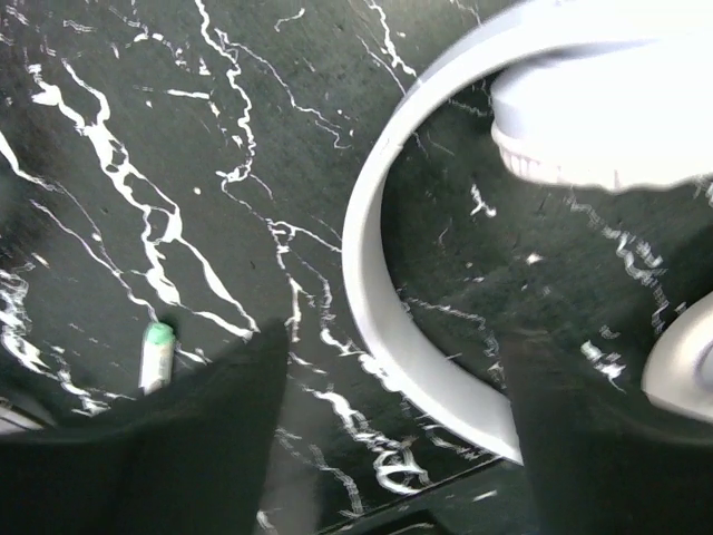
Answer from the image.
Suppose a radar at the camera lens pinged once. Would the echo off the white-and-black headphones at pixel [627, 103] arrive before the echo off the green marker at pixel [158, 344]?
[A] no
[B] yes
[B]
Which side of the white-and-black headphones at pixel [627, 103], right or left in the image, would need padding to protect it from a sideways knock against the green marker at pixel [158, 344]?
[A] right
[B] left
[B]
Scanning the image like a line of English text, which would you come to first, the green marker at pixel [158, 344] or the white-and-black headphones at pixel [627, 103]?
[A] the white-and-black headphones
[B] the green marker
[B]
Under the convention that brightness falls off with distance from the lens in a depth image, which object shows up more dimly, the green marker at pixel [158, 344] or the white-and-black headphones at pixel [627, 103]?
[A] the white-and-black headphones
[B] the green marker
[B]
